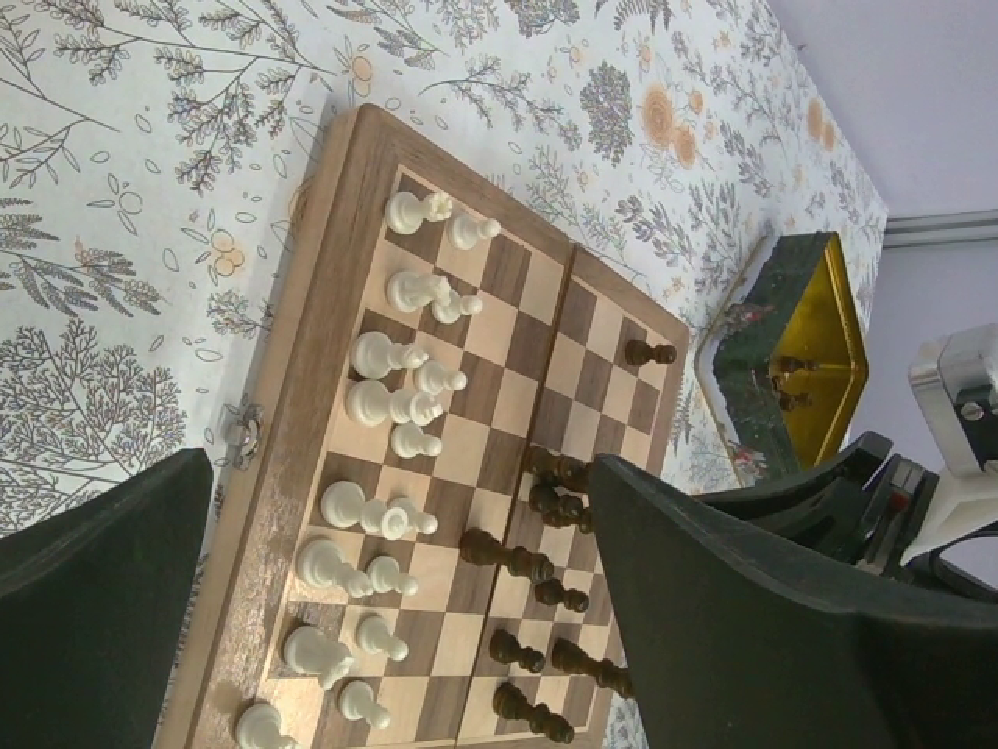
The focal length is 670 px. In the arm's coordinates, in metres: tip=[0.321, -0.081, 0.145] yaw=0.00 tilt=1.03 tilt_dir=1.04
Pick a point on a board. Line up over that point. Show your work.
Board: pixel (318, 451)
Spot straight below the gripper: (168, 419)
Offset right in the image ≈ 0.052 m
Offset up in the image ≈ -0.014 m
Image right, in the arm's axes = (cos(yaw), sin(yaw)) = (cos(0.00), sin(0.00)) = (1.000, 0.000)
Image up, in the arm's axes = (-sin(yaw), cos(yaw)) = (0.000, 1.000)
Move = offset right · image right + offset up · image up = 0.052 · (1.000, 0.000) + (-0.014) · (0.000, 1.000) = (0.052, -0.014) m
Target = tip + move = (0.321, -0.081) + (0.052, -0.014) = (0.373, -0.095) m
Length of the move = √(0.052² + (-0.014)²) = 0.054 m
Lined up to begin with (within 0.02 m)? 0.054 ≥ 0.02, so no
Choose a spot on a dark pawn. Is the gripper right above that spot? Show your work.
Dark pawn: pixel (507, 651)
Spot straight below the gripper: (168, 419)
Offset right in the image ≈ 0.164 m
Offset up in the image ≈ -0.127 m
Image right, in the arm's axes = (cos(yaw), sin(yaw)) = (cos(0.00), sin(0.00)) = (1.000, 0.000)
Image up, in the arm's axes = (-sin(yaw), cos(yaw)) = (0.000, 1.000)
Move = offset right · image right + offset up · image up = 0.164 · (1.000, 0.000) + (-0.127) · (0.000, 1.000) = (0.164, -0.127) m
Target = tip + move = (0.321, -0.081) + (0.164, -0.127) = (0.485, -0.208) m
Length of the move = √(0.164² + (-0.127)²) = 0.207 m
Lined up (within 0.02 m)? 0.207 ≥ 0.02, so no
